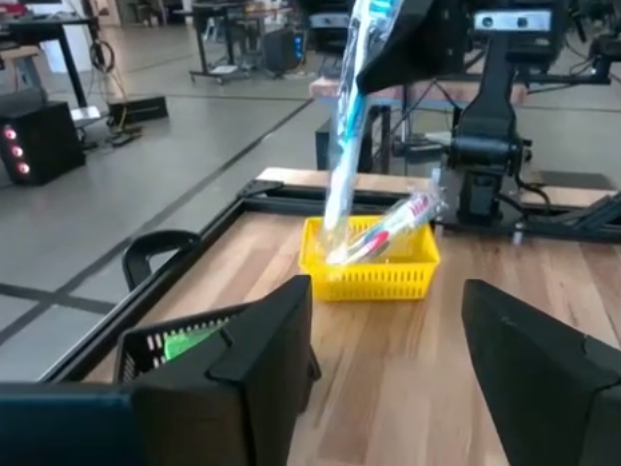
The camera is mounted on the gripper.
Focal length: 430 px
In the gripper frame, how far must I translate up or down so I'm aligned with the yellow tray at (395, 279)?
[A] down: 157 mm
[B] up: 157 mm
A
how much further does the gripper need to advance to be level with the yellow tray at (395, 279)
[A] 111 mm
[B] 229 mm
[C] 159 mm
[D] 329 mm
D
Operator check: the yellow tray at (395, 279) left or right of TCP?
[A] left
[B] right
B
